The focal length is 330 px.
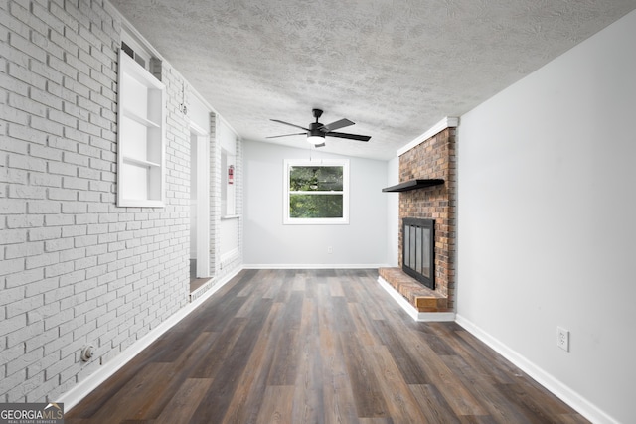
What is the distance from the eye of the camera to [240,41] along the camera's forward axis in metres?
2.62

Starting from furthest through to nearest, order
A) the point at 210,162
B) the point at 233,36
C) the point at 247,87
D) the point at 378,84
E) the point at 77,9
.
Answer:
1. the point at 210,162
2. the point at 247,87
3. the point at 378,84
4. the point at 233,36
5. the point at 77,9

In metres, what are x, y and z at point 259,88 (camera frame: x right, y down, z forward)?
(-0.65, -1.37, 3.63)

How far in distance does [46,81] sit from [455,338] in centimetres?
359

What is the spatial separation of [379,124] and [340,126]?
79cm

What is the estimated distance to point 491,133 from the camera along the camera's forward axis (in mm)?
2938

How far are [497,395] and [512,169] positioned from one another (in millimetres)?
1668

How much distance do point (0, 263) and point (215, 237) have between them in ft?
10.7

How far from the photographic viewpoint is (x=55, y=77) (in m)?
1.82

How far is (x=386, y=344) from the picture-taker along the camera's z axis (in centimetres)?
291

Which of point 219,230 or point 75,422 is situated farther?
point 219,230

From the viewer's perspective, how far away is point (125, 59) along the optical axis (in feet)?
8.14

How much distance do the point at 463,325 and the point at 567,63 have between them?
2.49 m

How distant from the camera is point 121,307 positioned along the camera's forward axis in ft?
8.07

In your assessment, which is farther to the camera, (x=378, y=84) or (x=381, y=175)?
(x=381, y=175)

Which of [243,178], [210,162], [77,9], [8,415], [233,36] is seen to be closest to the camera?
[8,415]

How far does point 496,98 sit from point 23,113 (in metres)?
3.30

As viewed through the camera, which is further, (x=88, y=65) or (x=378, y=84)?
(x=378, y=84)

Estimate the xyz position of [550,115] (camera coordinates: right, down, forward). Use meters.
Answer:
(1.58, -0.66, 2.22)

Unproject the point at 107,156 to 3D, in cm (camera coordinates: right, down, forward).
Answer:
(-147, -39, 228)

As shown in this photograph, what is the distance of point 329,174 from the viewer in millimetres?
6738

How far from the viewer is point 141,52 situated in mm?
2916

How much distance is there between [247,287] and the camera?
499 cm
